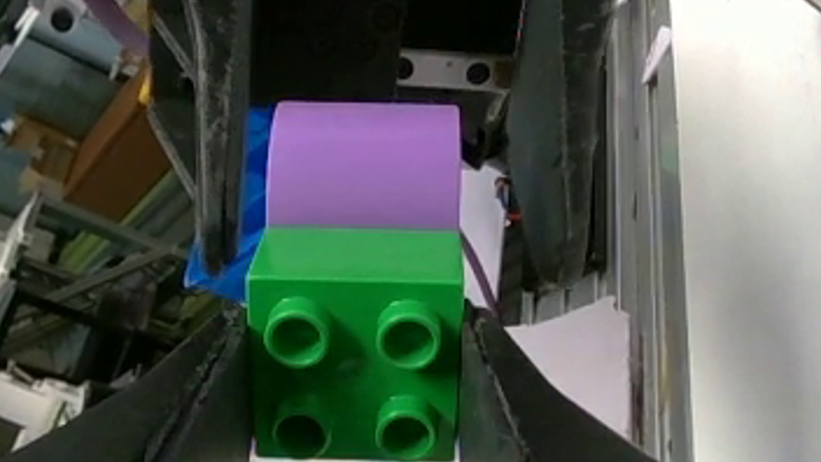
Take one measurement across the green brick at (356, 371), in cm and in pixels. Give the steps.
Actual size ≈ 3.5 cm
Endpoints: (356, 232), (356, 458)
Size in the image = 458 - 232 = 226 px
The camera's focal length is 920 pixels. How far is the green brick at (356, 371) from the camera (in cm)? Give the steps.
Depth = focal length * actual size / size in the image = 920 * 3.5 / 226 = 14.2 cm
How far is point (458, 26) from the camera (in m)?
0.23
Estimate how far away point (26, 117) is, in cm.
475.3
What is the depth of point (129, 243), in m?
3.44
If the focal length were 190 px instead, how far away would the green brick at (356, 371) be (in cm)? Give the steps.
Depth = focal length * actual size / size in the image = 190 * 3.5 / 226 = 2.9 cm
